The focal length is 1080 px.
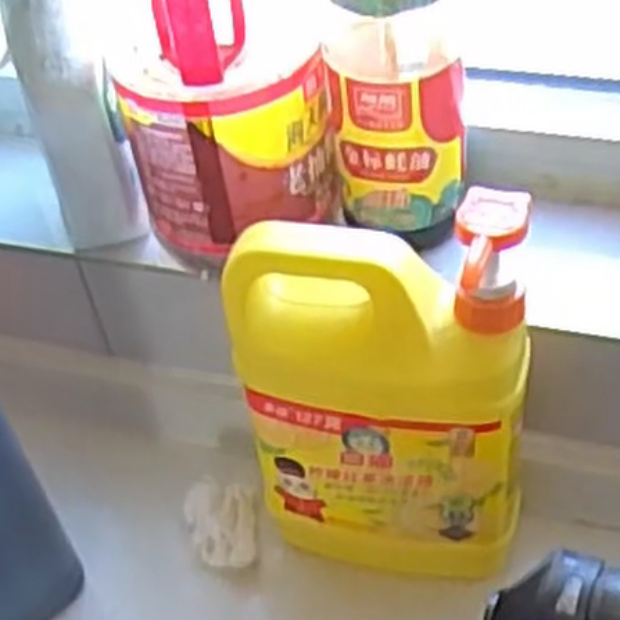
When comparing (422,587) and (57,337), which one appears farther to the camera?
(57,337)

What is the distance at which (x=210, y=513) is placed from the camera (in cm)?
64.4

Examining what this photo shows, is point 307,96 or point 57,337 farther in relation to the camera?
point 57,337

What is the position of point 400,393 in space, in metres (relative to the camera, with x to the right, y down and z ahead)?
(0.043, 0.040, 0.512)

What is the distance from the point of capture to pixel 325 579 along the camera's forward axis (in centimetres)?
62.8

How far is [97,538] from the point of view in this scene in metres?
0.68

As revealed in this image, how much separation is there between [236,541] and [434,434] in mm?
172

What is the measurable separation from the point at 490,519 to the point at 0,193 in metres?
0.39

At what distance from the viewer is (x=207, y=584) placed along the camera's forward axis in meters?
0.63

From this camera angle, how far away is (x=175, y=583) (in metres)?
0.64

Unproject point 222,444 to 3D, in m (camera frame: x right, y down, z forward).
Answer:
(-0.058, 0.090, 0.714)

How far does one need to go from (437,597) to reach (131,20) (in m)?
0.36

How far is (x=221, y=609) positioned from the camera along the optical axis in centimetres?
62.0

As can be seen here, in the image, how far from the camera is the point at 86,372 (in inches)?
28.22

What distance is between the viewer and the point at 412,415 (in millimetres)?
516

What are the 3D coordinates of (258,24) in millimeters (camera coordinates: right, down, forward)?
(-25, -142, 559)

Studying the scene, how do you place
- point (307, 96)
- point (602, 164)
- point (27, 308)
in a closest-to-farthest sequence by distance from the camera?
point (307, 96), point (602, 164), point (27, 308)

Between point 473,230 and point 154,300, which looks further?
point 154,300

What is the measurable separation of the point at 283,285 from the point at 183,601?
21.5 centimetres

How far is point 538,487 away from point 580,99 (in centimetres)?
22.7

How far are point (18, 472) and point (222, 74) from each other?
23.0 centimetres

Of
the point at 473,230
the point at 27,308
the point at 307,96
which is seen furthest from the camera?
the point at 27,308

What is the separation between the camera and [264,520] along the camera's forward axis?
25.71 inches
